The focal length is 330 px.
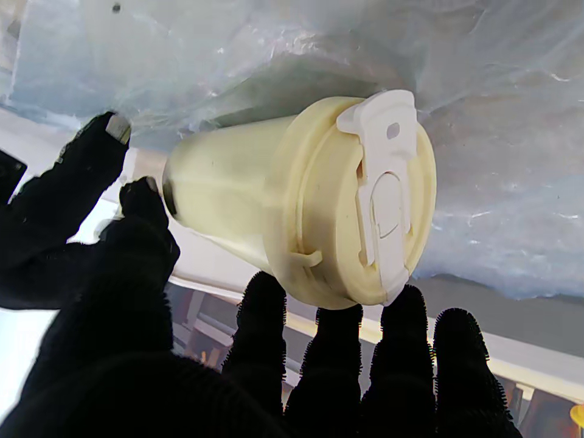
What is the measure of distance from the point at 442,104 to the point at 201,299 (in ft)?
3.211

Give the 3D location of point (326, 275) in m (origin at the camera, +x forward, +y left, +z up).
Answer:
(0.097, -0.010, -0.017)

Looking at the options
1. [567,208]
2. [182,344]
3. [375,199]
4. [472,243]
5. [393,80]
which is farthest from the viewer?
[182,344]

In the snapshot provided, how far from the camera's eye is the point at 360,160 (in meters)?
0.092

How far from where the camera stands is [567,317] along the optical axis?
1.328ft

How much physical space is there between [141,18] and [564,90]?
0.484 feet

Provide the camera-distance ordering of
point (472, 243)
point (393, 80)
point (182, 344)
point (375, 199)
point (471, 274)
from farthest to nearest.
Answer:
point (182, 344) → point (471, 274) → point (472, 243) → point (393, 80) → point (375, 199)

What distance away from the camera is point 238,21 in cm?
12.1

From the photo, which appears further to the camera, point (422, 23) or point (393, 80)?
point (393, 80)

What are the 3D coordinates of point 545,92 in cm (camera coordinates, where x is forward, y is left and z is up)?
(10.7, -8.6, 4.3)

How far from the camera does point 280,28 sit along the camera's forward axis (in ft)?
0.385

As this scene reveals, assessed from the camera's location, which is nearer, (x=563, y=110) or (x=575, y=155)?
(x=563, y=110)

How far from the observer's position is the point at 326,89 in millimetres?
141

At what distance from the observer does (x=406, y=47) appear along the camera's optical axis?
108mm

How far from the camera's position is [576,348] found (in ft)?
1.262

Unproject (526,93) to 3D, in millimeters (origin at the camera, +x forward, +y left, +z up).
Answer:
(110, -82, 44)

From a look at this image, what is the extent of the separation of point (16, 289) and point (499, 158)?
0.233 metres

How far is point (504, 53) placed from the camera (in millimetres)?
98

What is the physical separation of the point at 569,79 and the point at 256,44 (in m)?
0.107

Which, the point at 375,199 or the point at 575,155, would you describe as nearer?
the point at 375,199

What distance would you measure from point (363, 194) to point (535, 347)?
477 mm

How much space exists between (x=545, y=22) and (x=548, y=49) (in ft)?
0.034

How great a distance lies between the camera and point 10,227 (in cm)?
14.1
